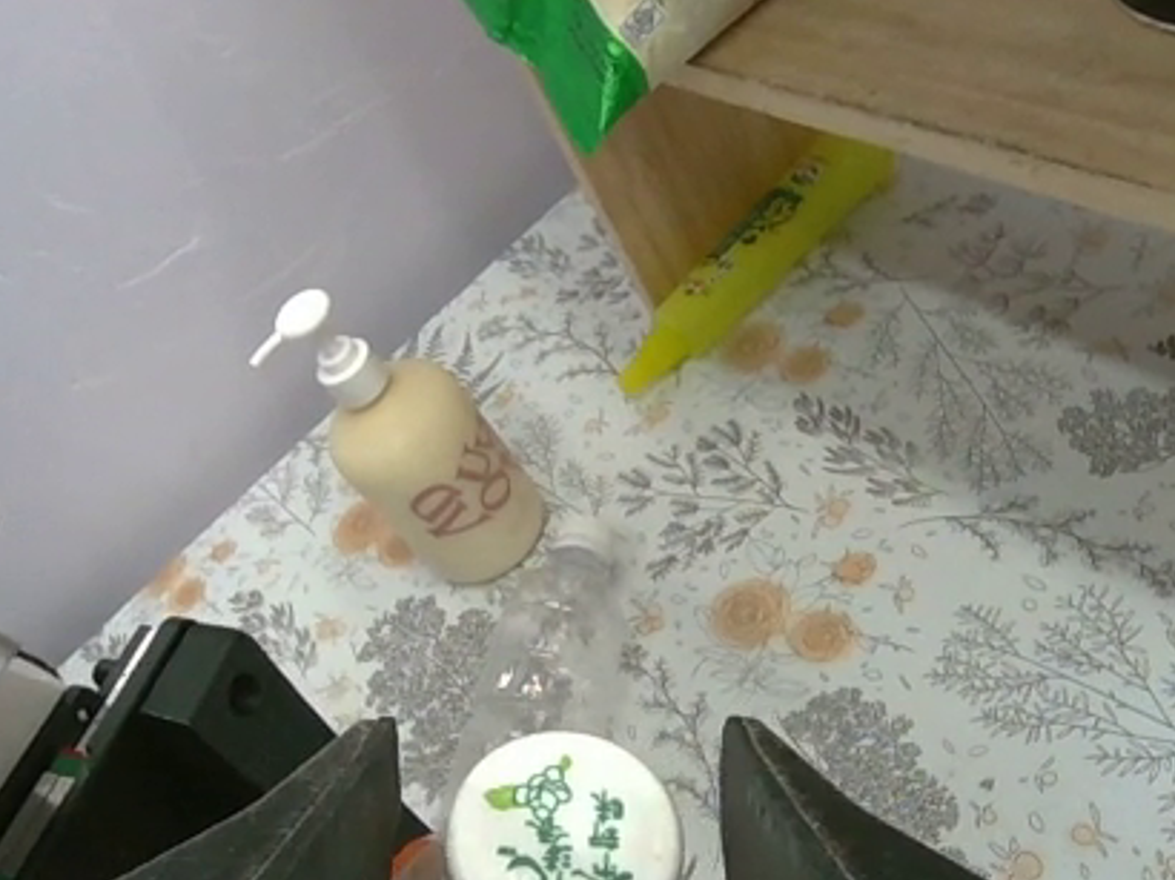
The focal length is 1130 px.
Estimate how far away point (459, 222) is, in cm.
82.6
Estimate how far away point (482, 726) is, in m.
0.591
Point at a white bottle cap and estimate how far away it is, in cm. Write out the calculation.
Pixel: (563, 832)
Opposite edges: (445, 869), (680, 869)
Size in the image = 680 - 445 = 235 px
Actual size ≈ 2.8 cm
Depth = focal length * actual size / size in the image = 1130 * 2.8 / 235 = 13.5 cm
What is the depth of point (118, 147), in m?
0.672
